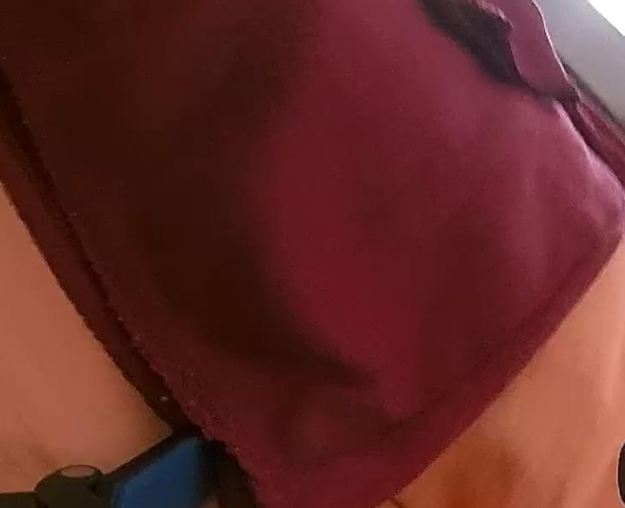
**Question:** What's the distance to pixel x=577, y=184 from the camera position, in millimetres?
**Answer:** 208 mm.

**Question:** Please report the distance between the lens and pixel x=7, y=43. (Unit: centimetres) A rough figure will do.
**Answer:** 16 cm.

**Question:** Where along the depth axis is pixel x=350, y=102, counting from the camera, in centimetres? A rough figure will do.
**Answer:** 16 cm.

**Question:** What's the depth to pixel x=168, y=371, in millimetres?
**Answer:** 154 mm.

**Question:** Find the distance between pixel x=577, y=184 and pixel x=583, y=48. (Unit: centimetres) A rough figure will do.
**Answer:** 177 cm.

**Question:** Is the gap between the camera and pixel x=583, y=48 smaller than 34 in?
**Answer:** No.

